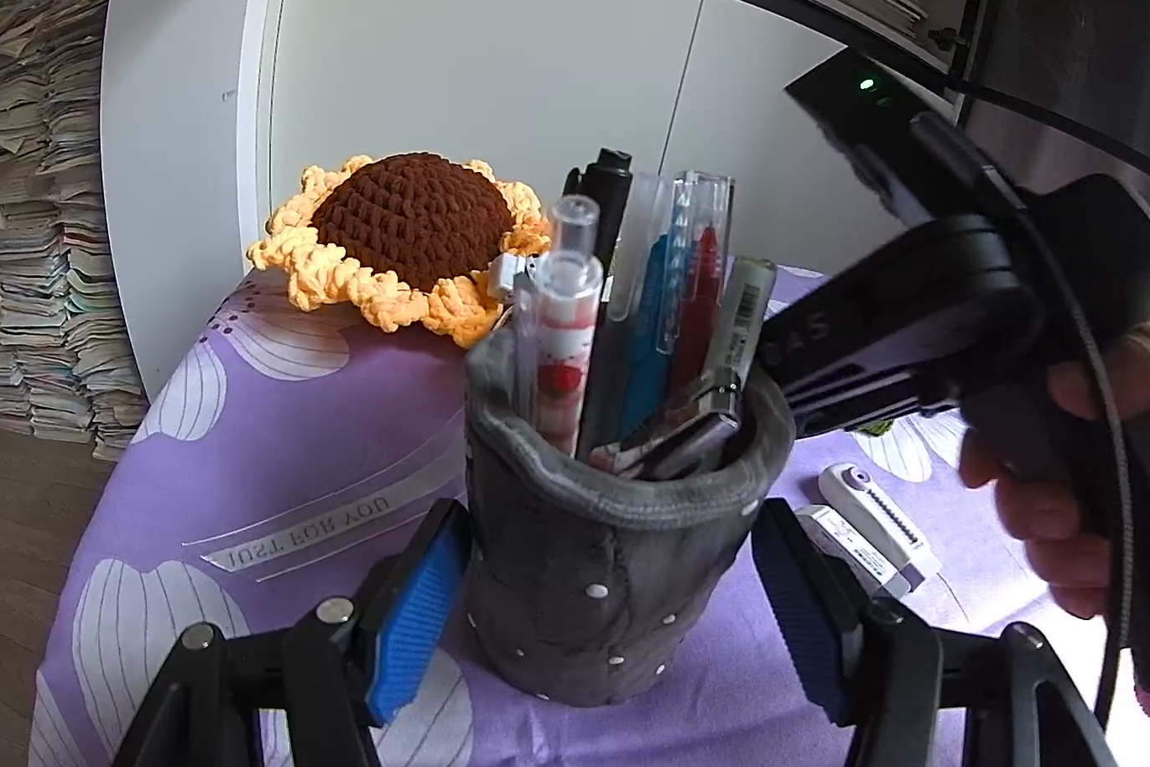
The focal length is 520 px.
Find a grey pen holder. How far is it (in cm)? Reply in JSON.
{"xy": [590, 571], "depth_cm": 9.0}
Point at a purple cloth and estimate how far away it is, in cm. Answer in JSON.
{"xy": [297, 447], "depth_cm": 19.1}
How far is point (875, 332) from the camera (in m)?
0.095
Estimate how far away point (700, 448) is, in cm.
9.6
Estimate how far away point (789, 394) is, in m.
0.118
